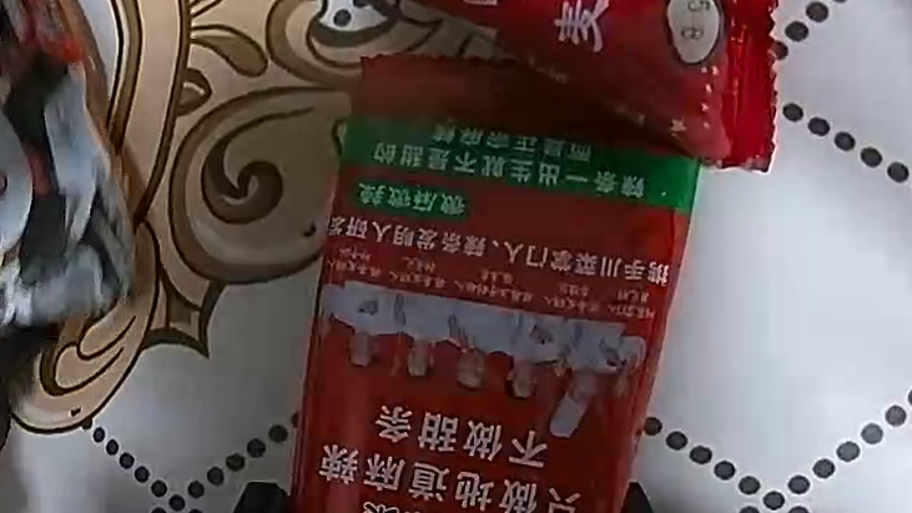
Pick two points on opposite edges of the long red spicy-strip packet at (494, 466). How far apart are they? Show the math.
Physical span: about 4.9 cm
Opposite edges: (302, 430), (623, 491)
Span in pixels = sqrt((623 - 302)^2 + (491 - 430)^2) = 327 px
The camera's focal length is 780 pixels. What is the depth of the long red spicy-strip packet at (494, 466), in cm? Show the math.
Depth = focal length * physical span / span in pixels = 780 * 4.9 / 327 = 11.7 cm
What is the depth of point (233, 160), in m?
0.14
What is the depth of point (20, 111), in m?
0.13
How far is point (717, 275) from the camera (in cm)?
11.4
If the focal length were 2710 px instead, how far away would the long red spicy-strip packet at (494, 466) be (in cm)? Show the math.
Depth = focal length * physical span / span in pixels = 2710 * 4.9 / 327 = 40.6 cm
